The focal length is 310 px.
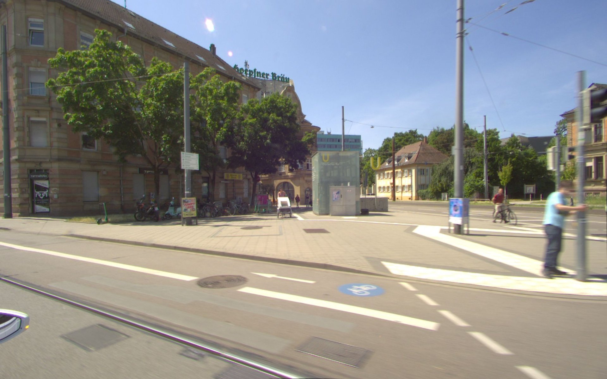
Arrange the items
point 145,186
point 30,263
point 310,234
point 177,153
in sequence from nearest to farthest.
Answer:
point 30,263, point 310,234, point 177,153, point 145,186

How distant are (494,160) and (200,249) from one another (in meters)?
52.0

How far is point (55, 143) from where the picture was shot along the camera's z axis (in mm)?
22906

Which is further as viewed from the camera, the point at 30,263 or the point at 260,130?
the point at 260,130

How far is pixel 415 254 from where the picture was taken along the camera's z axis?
7.71 meters

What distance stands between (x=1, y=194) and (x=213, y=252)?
2658cm

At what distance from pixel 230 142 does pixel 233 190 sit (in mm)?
6688

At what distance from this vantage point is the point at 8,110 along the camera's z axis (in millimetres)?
21547

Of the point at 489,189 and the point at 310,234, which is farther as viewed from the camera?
the point at 489,189

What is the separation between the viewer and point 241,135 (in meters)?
32.0

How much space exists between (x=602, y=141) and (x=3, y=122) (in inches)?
2341

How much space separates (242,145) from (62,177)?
14.1 metres

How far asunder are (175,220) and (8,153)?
13.9 meters

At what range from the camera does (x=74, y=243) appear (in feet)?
34.8

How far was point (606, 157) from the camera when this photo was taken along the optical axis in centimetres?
3594

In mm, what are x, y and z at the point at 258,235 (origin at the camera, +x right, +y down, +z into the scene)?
(-1601, 1352, 10964)

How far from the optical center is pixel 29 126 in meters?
22.5

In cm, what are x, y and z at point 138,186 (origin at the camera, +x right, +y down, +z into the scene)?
(-1518, -76, 2853)

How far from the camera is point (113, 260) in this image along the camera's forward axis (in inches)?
299

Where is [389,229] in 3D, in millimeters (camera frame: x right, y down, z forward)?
(3477, 1323, 12586)

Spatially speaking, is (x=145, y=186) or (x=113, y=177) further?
(x=145, y=186)

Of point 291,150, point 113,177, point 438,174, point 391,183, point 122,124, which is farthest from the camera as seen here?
point 391,183

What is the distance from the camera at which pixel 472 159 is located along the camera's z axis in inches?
2078
